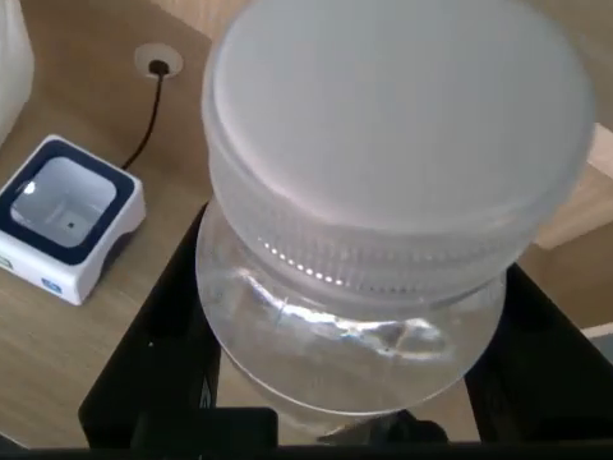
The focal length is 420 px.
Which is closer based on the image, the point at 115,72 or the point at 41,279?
the point at 41,279

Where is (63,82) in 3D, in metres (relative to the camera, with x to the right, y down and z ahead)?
(-0.276, -0.167, 0.460)

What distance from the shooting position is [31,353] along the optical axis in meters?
0.34

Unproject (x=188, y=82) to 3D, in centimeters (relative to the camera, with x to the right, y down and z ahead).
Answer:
(-14.8, -18.5, 51.6)

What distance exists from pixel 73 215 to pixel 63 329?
0.10 meters

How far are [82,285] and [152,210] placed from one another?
0.11 meters

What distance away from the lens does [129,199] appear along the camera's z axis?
391 mm

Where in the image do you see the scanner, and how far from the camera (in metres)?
(60, 217), 0.363 metres

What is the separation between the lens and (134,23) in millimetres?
529

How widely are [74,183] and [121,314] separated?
0.427 ft

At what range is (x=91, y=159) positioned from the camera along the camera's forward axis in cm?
39.3

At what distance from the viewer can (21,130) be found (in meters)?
0.42

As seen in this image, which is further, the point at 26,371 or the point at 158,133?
the point at 158,133

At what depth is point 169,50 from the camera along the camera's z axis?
0.53m

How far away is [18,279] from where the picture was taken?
14.25 inches

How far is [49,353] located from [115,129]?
24.2 centimetres

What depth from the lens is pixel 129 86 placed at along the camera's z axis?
19.11 inches
